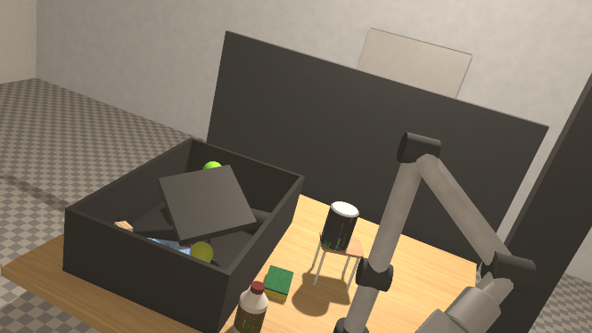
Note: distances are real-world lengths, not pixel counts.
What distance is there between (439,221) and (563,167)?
0.42 m

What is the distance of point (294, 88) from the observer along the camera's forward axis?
5.430 ft

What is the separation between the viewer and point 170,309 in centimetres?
102.0

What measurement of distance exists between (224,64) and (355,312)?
1030 mm

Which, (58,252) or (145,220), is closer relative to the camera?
(58,252)

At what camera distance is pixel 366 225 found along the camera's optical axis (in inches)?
65.64

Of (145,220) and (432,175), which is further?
(145,220)

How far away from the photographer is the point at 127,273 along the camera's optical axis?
1022mm

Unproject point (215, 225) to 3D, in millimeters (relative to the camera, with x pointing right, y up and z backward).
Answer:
(-201, -147, -1174)

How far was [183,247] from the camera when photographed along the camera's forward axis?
3.734 feet

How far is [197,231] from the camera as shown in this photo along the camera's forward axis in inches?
45.35

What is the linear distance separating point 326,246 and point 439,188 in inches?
15.85

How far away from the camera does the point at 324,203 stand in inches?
68.60

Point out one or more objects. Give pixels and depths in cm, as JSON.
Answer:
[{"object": "bottle", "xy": [250, 312], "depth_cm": 100.0}, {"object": "box", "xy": [206, 204], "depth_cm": 121.2}, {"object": "can", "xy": [339, 226], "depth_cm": 119.6}]

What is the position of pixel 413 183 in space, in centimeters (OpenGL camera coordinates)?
(22.9, -3.4, -96.0)

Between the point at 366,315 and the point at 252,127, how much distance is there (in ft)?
2.93

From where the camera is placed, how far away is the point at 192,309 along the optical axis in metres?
1.00

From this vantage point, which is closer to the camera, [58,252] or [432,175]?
[432,175]
